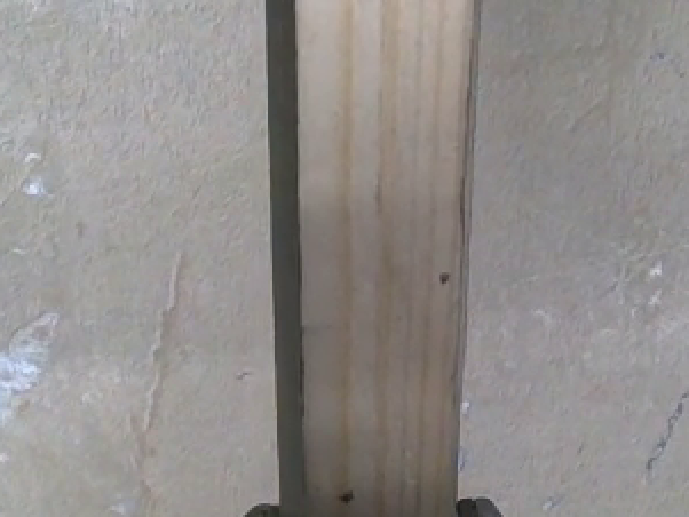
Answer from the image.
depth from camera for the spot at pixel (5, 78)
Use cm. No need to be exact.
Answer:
17 centimeters
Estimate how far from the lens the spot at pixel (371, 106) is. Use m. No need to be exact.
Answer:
0.08 meters
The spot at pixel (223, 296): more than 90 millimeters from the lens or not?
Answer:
yep
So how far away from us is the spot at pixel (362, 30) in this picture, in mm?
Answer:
74 millimeters
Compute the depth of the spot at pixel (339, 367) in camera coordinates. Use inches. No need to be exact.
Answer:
3 inches
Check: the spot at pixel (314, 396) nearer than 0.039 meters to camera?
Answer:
nope
